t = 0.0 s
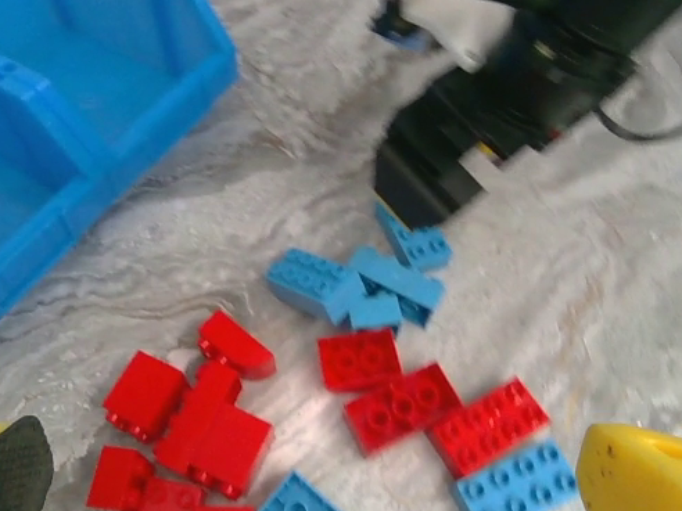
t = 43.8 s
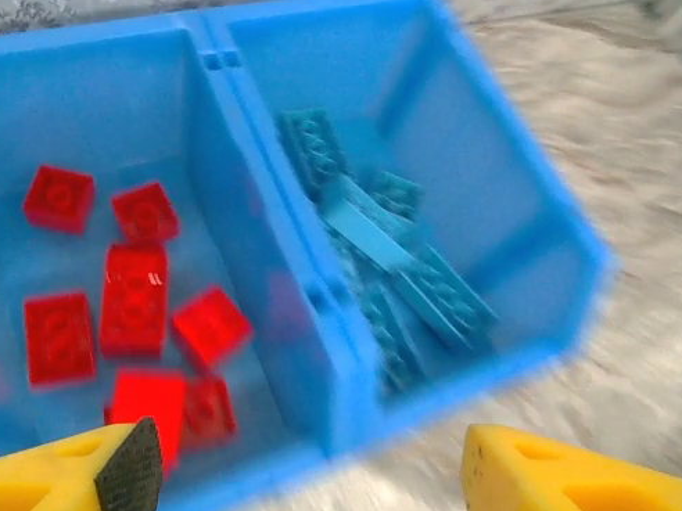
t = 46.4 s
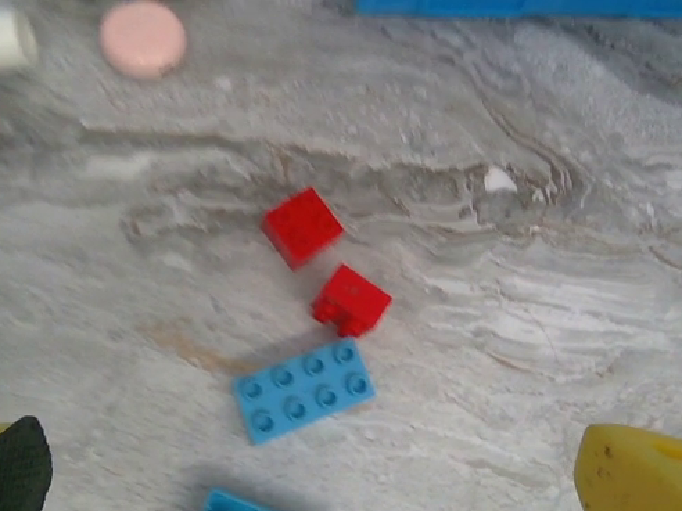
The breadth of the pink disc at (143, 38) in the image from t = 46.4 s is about 0.049m.
